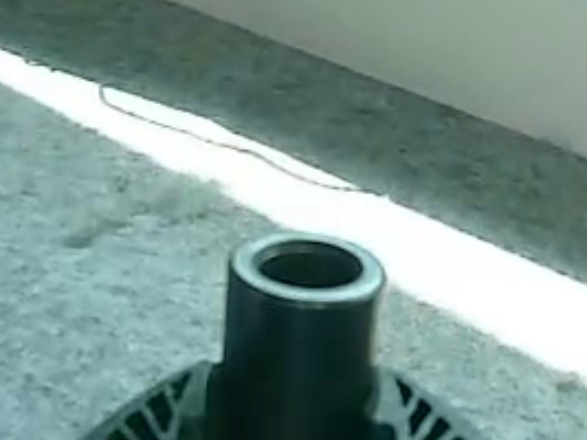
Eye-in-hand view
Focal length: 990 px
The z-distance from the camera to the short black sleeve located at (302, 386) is 12cm.
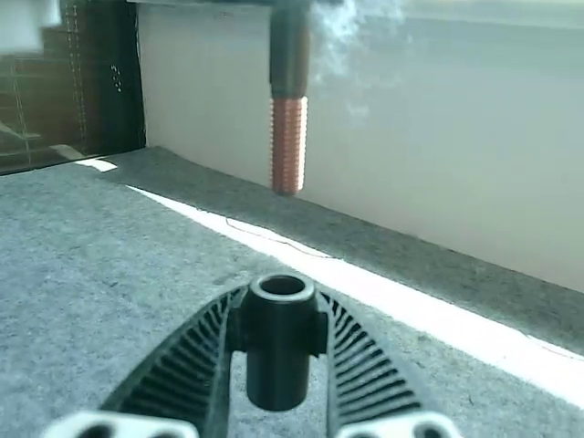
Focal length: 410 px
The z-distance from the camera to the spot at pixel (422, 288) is 41cm.
